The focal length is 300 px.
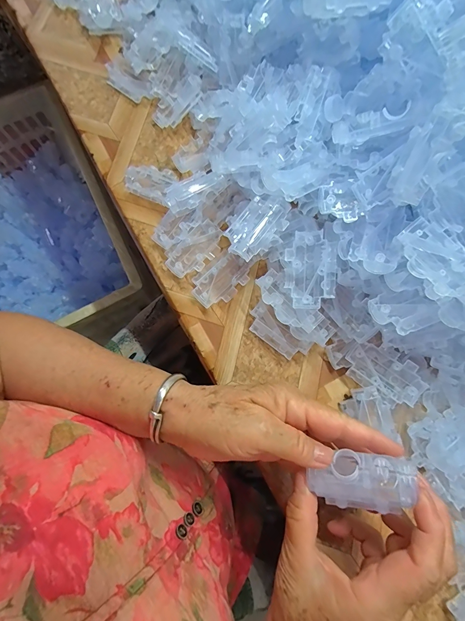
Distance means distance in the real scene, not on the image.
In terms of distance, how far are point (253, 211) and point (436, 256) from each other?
156mm

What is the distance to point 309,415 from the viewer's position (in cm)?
21.6

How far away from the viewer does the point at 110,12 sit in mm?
370

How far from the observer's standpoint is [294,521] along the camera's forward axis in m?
0.213

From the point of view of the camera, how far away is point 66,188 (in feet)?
2.658

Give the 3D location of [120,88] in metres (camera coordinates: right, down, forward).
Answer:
(-0.139, -0.276, 0.374)

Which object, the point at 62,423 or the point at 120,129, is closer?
the point at 62,423

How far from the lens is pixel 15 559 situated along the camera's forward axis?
0.508 ft

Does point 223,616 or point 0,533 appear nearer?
point 0,533

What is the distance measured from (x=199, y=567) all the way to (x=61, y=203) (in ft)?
2.869

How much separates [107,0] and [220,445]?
51.8cm

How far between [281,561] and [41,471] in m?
0.176

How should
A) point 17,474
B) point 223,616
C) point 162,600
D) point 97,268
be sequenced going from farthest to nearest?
point 97,268 > point 223,616 > point 162,600 > point 17,474

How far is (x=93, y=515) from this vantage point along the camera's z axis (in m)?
0.200

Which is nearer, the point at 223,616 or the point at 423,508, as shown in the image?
the point at 423,508

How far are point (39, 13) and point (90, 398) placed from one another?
1.649ft

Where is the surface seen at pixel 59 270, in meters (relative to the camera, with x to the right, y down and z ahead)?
(-0.466, -0.109, 0.811)

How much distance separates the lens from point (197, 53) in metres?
0.342

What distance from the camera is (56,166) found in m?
0.849

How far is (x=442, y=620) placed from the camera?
0.833 ft

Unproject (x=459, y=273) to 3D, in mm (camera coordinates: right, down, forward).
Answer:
(174, -28, 231)

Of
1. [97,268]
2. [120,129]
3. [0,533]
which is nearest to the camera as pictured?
[0,533]

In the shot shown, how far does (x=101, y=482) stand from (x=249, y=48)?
1.426ft
